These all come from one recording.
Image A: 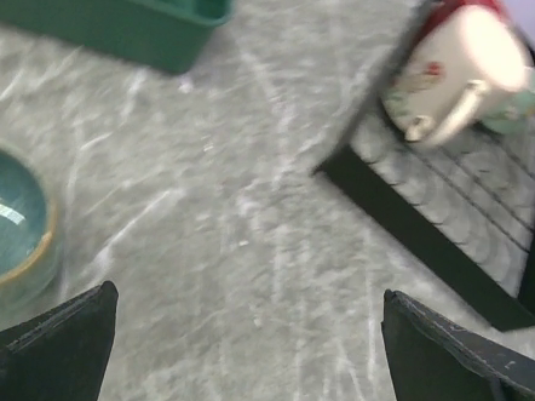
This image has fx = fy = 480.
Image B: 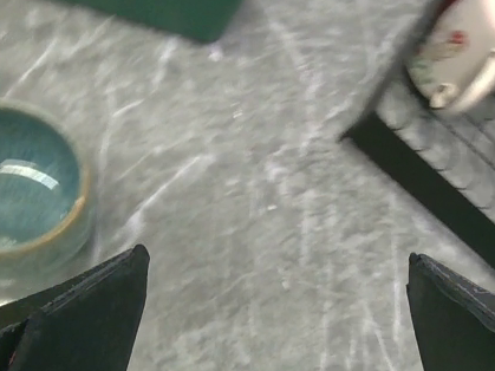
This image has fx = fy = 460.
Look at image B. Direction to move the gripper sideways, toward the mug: right.
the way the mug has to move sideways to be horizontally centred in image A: left.
